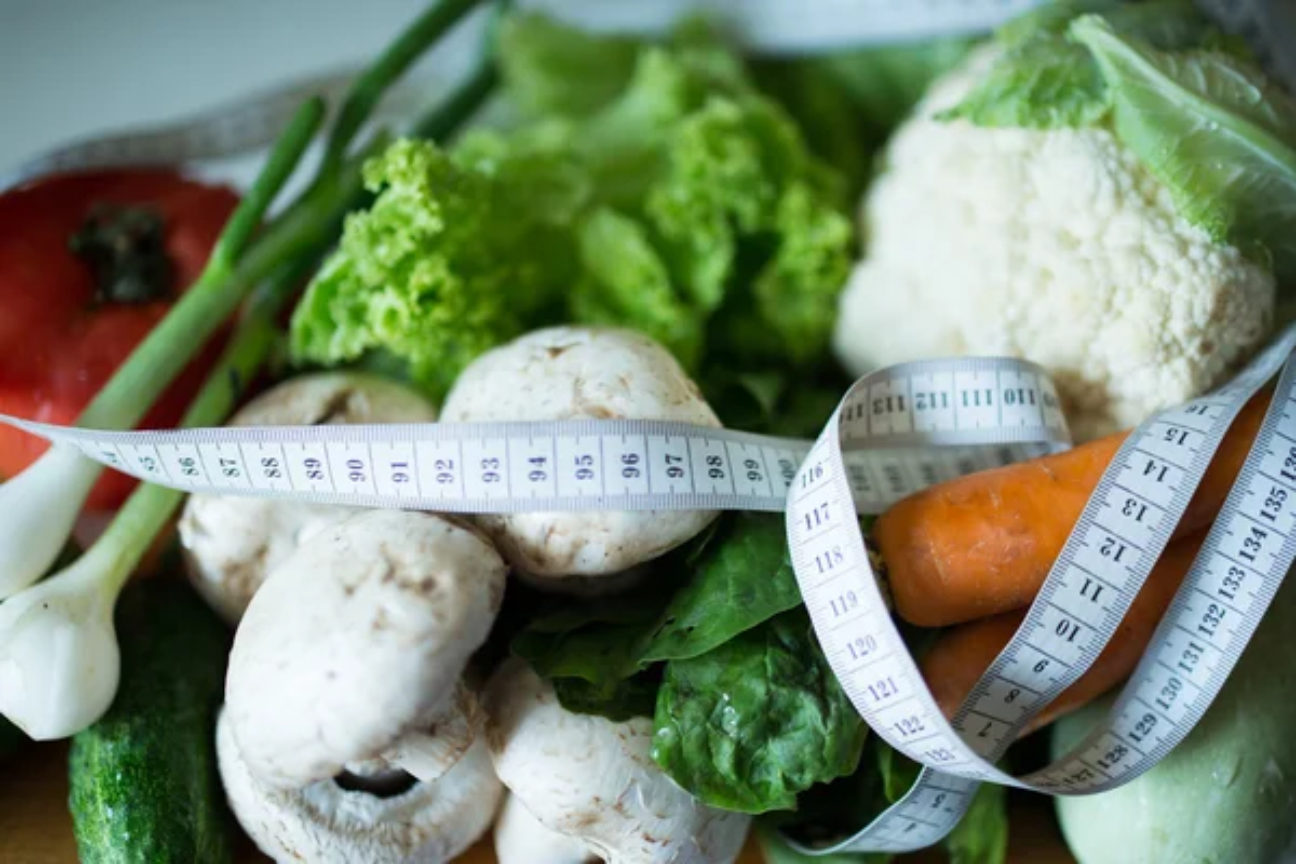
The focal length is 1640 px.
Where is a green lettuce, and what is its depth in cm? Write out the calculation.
Pixel: (595, 219)
Edges: (314, 279), (841, 180)
Size in pixels = √((841 − 314)² + (279 − 180)²) = 536 px
Actual size ≈ 15.0 cm
Distance = focal length × actual size / size in pixels = 1640 × 15.0 / 536 = 45.9 cm
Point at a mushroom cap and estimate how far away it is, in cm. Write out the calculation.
Pixel: (359, 642)
Edges: (243, 757), (471, 530)
Size in pixels = √((471 − 243)² + (757 − 530)²) = 322 px
Actual size ≈ 6.6 cm
Distance = focal length × actual size / size in pixels = 1640 × 6.6 / 322 = 33.6 cm
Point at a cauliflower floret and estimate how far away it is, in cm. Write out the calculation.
Pixel: (1046, 266)
Edges: (865, 201), (1262, 340)
Size in pixels = √((1262 − 865)² + (340 − 201)²) = 421 px
Actual size ≈ 10.5 cm
Distance = focal length × actual size / size in pixels = 1640 × 10.5 / 421 = 40.9 cm
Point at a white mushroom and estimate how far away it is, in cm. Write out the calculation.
Pixel: (582, 396)
Edges: (562, 327), (605, 573)
Size in pixels = √((605 − 562)² + (573 − 327)²) = 250 px
Actual size ≈ 5.6 cm
Distance = focal length × actual size / size in pixels = 1640 × 5.6 / 250 = 36.7 cm
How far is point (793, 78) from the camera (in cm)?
53.1
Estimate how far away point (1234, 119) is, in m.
0.384
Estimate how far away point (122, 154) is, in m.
0.463
